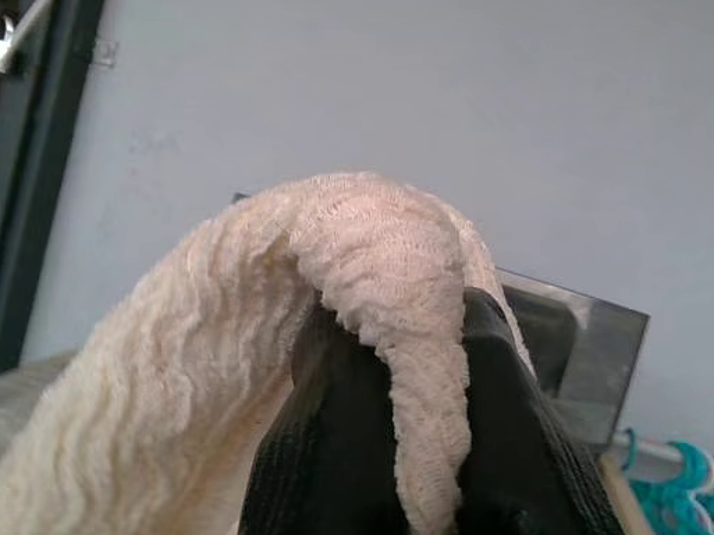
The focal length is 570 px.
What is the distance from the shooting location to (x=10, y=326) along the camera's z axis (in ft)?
2.547

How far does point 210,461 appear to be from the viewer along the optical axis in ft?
0.307

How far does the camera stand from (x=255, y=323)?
89mm

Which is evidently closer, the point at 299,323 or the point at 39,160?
the point at 299,323

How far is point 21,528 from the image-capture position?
83mm

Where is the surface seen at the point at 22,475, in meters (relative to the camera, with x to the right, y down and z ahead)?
(-0.050, 0.031, 0.084)

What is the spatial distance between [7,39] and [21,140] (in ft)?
0.388

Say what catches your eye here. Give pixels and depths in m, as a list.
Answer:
- cream cloth (347, 272): 0.070 m

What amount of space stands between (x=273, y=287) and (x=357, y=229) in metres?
0.020

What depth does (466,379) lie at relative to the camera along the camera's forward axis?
0.062 metres

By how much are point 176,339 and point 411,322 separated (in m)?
0.041

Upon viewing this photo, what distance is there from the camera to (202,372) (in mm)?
88

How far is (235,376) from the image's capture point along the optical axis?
0.090 meters

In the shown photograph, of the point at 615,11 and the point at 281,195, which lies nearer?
the point at 281,195

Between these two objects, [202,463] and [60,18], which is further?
[60,18]

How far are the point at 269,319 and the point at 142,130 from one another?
75.7cm

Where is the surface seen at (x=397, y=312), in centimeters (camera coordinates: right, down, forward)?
(0.5, 0.5, 6.4)

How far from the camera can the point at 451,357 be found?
6.2 cm
